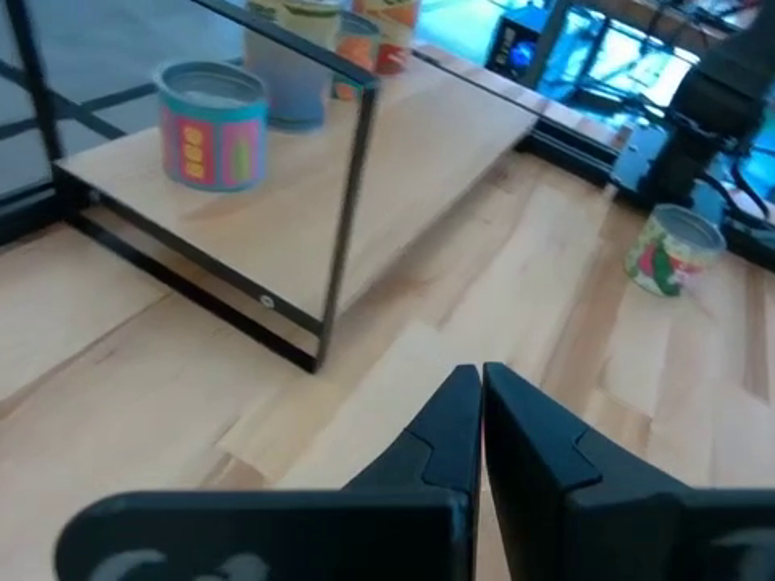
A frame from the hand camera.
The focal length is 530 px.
**Ignore everything else; how wide is the can at (209, 91)? No need to be exact.**
Approximately 59 millimetres.

**How long do you think the can at (209, 91) is? No need to be exact.**
Approximately 84 millimetres.

**For the can at (209, 91) and the wooden plank at (446, 129), which is farther from the camera?**
The wooden plank.

**Taking depth into account, what's the distance between the can at (209, 91) and the wooden plank at (446, 129)? No need to be exact.**
Approximately 230 millimetres.

